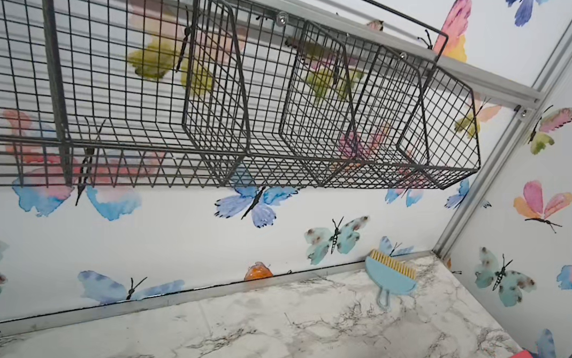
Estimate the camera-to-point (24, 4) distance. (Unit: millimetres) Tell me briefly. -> Approximately 316 millimetres.
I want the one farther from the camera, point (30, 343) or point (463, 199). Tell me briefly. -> Point (463, 199) is the farther one.
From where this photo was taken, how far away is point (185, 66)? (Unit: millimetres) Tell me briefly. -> I'd estimate 385 millimetres.
